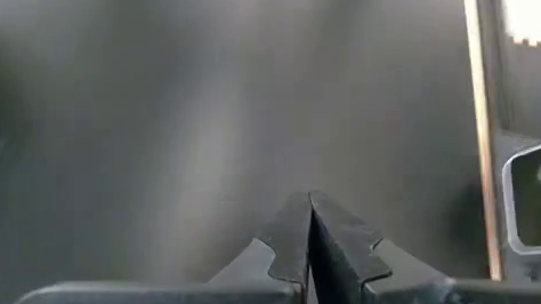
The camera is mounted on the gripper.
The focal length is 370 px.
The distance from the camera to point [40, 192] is 14.2 cm.
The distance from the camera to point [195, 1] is 18.5 cm.
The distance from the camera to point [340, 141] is 17.0 cm.
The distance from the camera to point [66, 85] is 15.9 cm.
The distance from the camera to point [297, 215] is 8.6 cm.
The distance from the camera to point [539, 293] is 3.4 cm.
